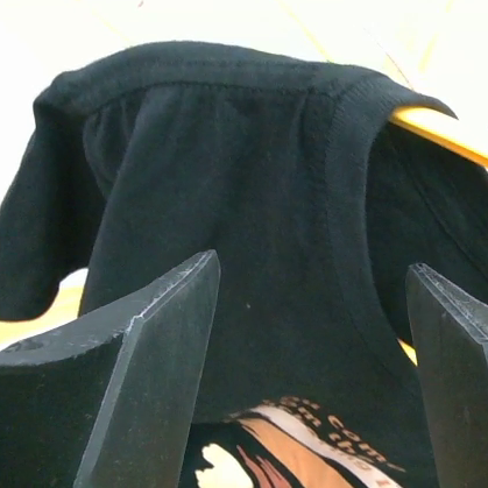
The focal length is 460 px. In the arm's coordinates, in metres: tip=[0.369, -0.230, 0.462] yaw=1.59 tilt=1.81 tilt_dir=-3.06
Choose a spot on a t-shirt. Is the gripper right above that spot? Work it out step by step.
T-shirt: at (172, 150)
Where the gripper would land: (311, 269)
Offset right in the image ~ -0.055 m
Offset up in the image ~ 0.031 m
Image right, in the arm's axes = (cos(yaw), sin(yaw)) = (cos(1.59), sin(1.59)) = (-0.019, 1.000)
Image up, in the arm's axes = (-sin(yaw), cos(yaw)) = (-1.000, -0.019)
Move = offset right * image right + offset up * image up = -0.055 * (-0.019, 1.000) + 0.031 * (-1.000, -0.019) = (-0.030, -0.056) m
Target = tip + move = (0.369, -0.230) + (-0.030, -0.056) = (0.339, -0.286) m
Length of the move = sqrt((-0.030)**2 + (-0.056)**2) = 0.064 m
Lined up (within 0.02 m)? 0.064 >= 0.02, so no
